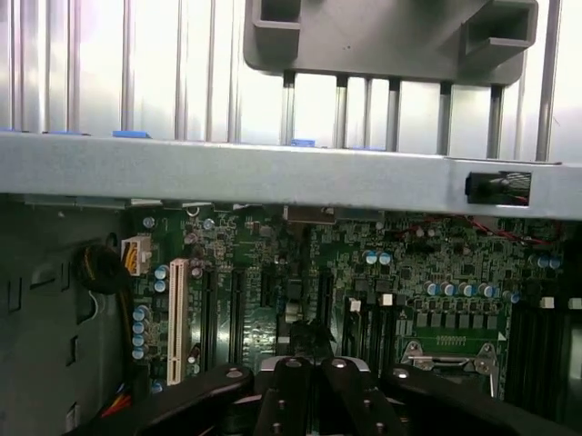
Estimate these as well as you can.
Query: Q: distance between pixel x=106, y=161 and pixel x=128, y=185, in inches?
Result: 0.4 inches
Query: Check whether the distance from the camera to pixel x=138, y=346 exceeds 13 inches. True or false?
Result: false
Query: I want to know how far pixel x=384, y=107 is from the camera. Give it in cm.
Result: 26.9 centimetres
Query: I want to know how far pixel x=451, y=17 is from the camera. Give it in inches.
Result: 10.3 inches
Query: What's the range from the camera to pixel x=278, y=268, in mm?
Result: 253 millimetres
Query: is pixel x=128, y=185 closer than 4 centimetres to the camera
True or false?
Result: false
